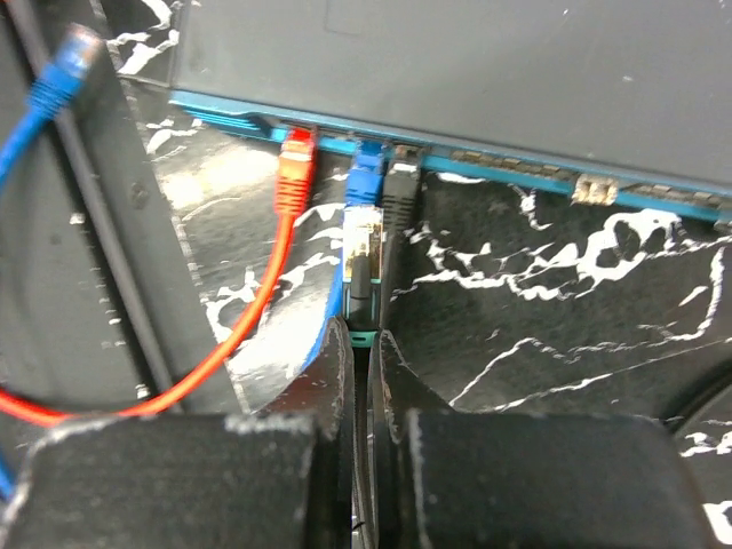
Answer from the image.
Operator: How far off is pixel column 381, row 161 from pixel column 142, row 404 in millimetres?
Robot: 154
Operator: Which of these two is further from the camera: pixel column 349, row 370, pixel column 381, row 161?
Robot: pixel column 381, row 161
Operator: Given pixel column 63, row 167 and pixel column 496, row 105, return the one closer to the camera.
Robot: pixel column 496, row 105
